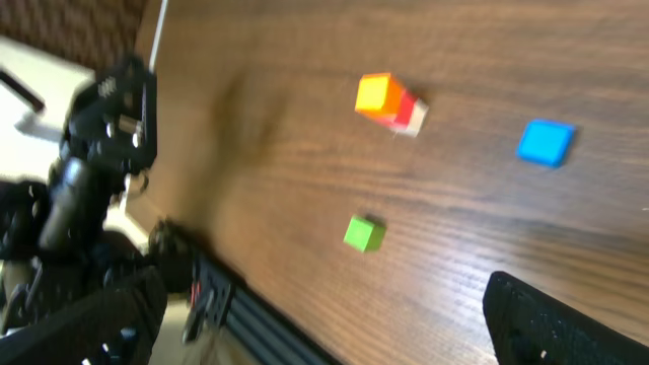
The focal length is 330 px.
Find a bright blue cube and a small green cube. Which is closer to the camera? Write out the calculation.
Bright blue cube: pixel (546, 138), depth ≈ 23.2 cm
Small green cube: pixel (363, 236), depth ≈ 31.4 cm
Compare the depths: 23.2 < 31.4
Closer: bright blue cube
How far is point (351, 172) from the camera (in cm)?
36.4
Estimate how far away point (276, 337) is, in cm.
37.6
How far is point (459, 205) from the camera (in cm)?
28.8
